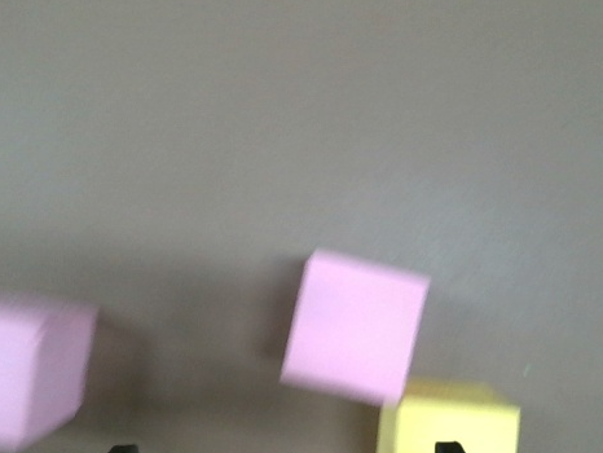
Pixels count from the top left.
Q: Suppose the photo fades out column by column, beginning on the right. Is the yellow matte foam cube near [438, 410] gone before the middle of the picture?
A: yes
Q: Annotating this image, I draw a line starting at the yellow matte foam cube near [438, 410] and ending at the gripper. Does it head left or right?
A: left
